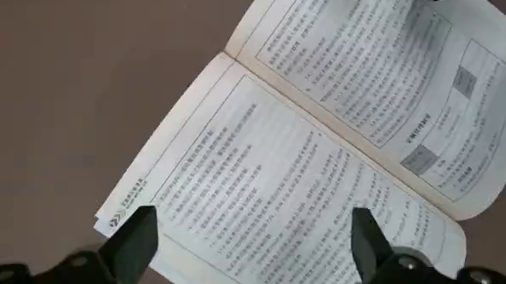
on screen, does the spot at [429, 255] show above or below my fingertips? The spot at [429, 255] appears below the fingertips in the photo.
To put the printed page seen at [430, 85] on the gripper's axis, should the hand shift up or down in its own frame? You'd move up.
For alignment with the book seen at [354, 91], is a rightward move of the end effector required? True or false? True
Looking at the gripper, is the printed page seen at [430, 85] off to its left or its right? Right, as far as I can tell.
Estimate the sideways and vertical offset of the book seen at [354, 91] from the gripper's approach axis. You'd move 6.6 cm right and 4.9 cm up.
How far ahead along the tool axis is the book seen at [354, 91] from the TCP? It's 9.3 cm.
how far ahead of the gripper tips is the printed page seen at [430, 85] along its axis About 10.5 cm along the axis.
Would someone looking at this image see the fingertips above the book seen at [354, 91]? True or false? False.
